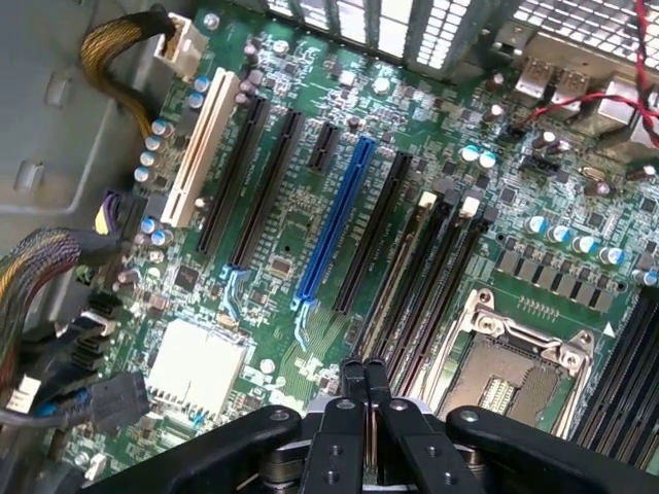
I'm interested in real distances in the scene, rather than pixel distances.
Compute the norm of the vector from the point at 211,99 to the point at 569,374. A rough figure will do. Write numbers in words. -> Twenty-three centimetres.
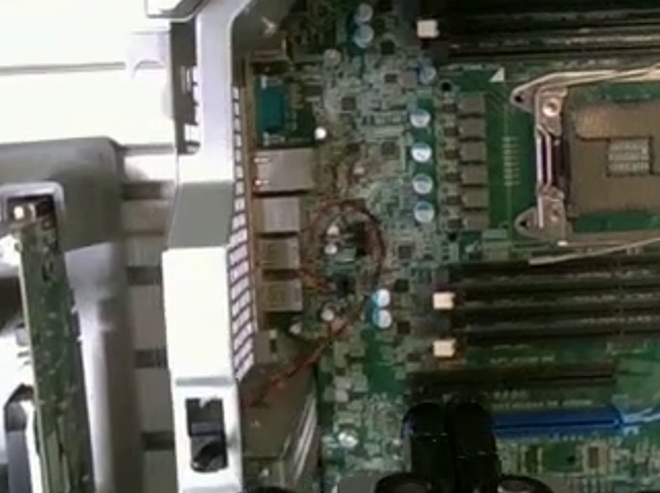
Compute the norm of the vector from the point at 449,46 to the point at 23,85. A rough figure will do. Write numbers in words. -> Twenty centimetres.
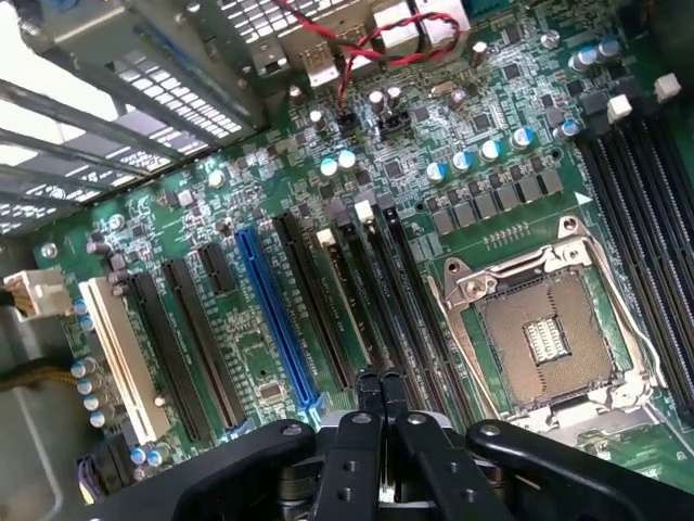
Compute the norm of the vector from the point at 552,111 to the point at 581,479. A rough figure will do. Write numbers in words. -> Sixteen centimetres.
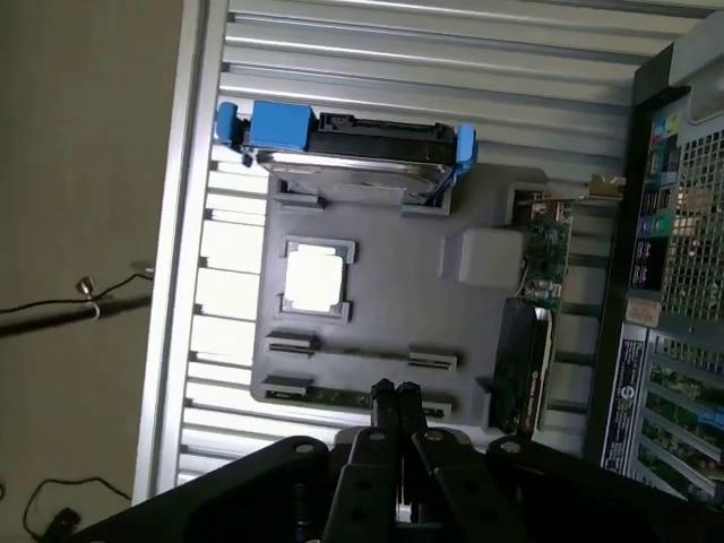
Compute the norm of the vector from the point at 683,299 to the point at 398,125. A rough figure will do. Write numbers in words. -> Twenty-one centimetres.
